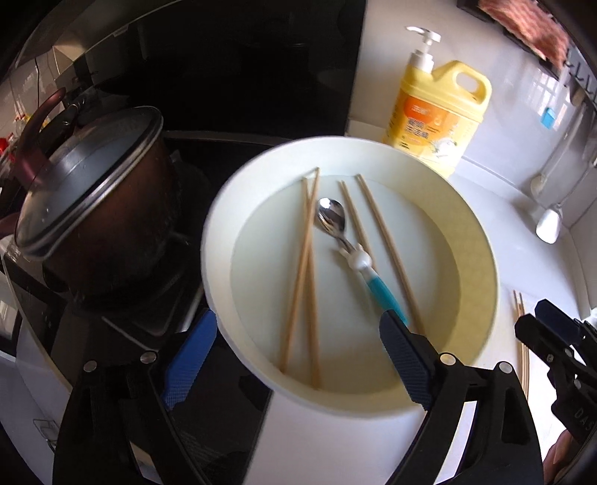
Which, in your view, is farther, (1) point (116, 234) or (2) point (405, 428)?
(2) point (405, 428)

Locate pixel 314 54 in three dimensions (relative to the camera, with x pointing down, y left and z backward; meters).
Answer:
(-0.260, -0.022, -0.225)

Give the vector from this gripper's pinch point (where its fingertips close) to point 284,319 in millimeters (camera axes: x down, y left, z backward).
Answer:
(28, 11, -64)

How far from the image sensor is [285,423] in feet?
0.54

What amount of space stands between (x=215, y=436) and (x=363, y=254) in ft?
0.76

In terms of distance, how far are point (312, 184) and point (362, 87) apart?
22.1 centimetres

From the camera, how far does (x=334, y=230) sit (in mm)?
240

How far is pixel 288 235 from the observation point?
241 mm

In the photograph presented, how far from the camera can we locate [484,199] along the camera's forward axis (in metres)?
0.33

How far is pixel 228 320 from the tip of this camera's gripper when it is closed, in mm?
57

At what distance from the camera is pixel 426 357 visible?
68mm

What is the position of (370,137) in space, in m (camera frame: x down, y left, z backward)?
(-0.209, -0.136, -0.378)

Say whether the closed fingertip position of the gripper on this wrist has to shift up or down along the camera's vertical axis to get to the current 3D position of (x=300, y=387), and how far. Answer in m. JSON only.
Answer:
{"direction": "down", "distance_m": 0.070}

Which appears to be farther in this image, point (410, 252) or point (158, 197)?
point (410, 252)

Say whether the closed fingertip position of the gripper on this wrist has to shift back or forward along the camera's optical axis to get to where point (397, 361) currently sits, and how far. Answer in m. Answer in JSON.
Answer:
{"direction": "back", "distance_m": 0.047}

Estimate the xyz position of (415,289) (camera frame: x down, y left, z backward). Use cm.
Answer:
(4.3, -12.3, -21.4)

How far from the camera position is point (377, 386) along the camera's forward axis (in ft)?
0.54

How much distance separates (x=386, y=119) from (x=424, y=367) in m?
0.42

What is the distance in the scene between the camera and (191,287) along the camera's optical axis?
226 millimetres

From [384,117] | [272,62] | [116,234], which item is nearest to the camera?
[116,234]

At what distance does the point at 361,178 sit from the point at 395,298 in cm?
16.1

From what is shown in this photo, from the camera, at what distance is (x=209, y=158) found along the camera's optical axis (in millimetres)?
347

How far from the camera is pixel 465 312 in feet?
0.62

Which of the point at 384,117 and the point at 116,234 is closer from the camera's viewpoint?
the point at 116,234

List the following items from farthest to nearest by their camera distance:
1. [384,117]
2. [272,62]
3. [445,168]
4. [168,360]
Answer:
[384,117], [445,168], [272,62], [168,360]

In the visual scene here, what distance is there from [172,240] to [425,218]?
0.30 metres
